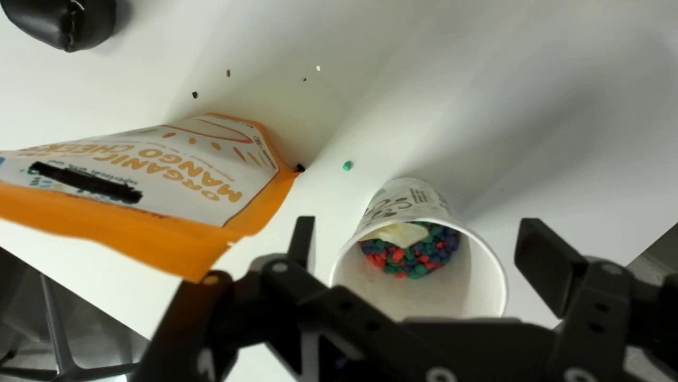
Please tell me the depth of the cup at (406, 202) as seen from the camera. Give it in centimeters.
22.1 centimeters
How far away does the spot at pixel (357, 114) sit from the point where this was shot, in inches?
11.2 inches
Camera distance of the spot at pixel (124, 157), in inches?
6.7 inches
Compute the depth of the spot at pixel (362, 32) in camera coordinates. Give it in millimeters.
266 millimeters
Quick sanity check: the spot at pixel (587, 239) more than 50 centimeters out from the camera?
no
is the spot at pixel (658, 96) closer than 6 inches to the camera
no
